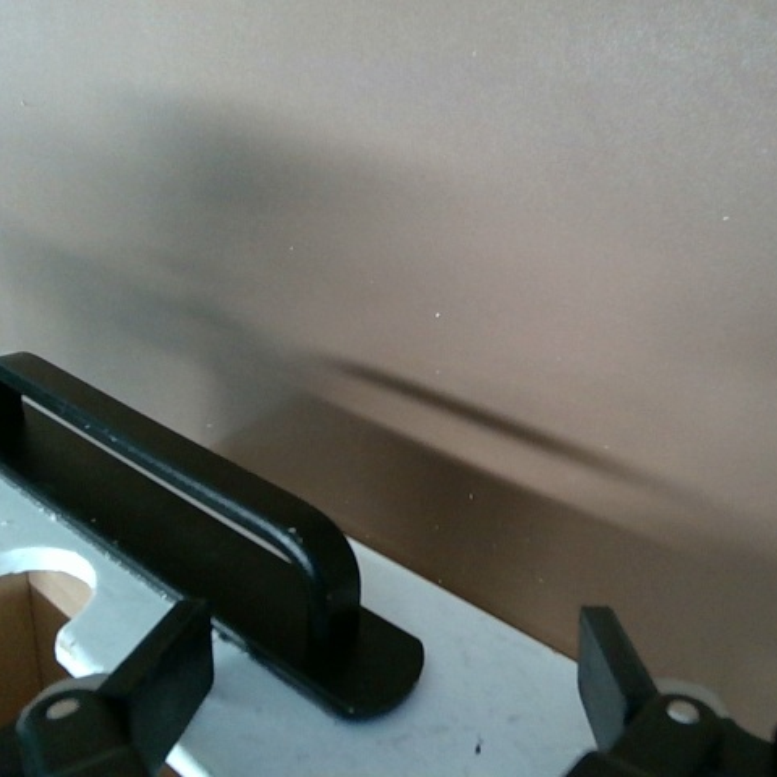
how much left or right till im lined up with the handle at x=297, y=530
2.6 centimetres to the left

